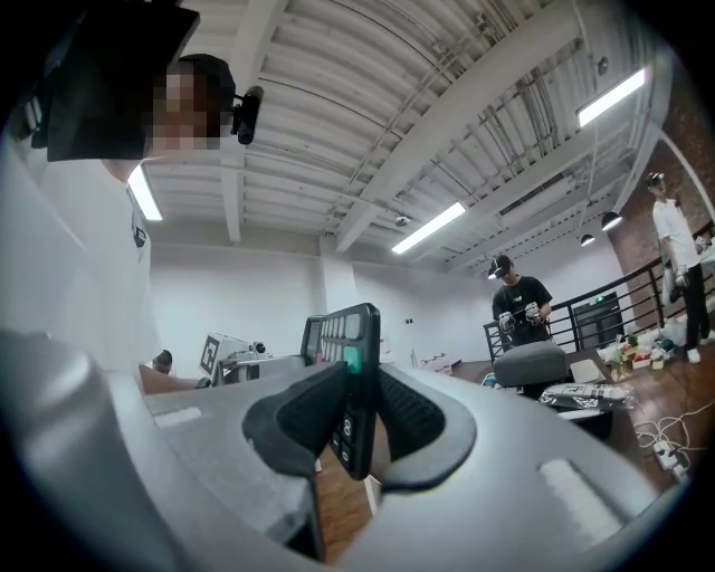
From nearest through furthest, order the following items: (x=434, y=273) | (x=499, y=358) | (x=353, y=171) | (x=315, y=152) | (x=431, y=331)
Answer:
(x=499, y=358) < (x=315, y=152) < (x=353, y=171) < (x=431, y=331) < (x=434, y=273)

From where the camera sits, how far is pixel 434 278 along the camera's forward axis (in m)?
4.25

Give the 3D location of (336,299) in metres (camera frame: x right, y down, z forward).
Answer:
(-0.384, 0.281, 2.552)

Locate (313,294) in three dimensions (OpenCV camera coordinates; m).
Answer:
(-0.769, 0.202, 2.602)

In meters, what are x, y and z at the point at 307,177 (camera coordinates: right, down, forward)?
(-0.646, -1.251, 1.774)

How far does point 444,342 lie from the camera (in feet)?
12.05

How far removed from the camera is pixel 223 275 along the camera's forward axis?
202.8 cm

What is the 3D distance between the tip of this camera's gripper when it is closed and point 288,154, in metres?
2.08

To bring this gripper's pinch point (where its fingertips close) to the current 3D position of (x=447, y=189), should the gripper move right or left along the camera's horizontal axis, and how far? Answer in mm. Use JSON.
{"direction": "right", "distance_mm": 1290}

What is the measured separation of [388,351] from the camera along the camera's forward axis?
264.8 centimetres

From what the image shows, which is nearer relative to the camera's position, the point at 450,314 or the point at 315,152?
the point at 315,152

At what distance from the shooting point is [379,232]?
3118mm

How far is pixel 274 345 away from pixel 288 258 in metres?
1.35

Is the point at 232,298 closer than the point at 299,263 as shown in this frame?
Yes

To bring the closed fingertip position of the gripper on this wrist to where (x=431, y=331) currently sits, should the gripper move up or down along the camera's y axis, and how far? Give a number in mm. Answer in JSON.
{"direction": "down", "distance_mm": 1083}

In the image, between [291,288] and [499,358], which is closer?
[499,358]

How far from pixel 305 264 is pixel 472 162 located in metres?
2.89

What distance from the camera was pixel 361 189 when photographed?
208.5 cm

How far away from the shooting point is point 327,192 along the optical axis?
2075 millimetres

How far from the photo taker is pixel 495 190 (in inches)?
85.18

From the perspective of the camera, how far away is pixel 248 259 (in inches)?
88.92

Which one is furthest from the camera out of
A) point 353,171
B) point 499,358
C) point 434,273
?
point 434,273

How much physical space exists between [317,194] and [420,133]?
1.44 m

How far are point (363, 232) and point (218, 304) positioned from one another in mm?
2614

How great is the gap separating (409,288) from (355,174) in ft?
8.64

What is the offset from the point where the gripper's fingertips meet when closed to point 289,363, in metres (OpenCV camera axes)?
(-0.078, 0.044, 0.072)

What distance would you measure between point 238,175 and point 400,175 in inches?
64.68
